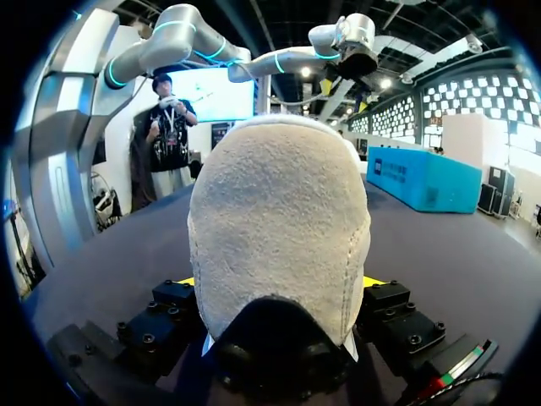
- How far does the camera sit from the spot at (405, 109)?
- 483.0 centimetres
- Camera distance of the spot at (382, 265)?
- 16.9 centimetres
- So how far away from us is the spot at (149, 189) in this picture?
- 209.1 centimetres
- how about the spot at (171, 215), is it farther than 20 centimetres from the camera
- Yep
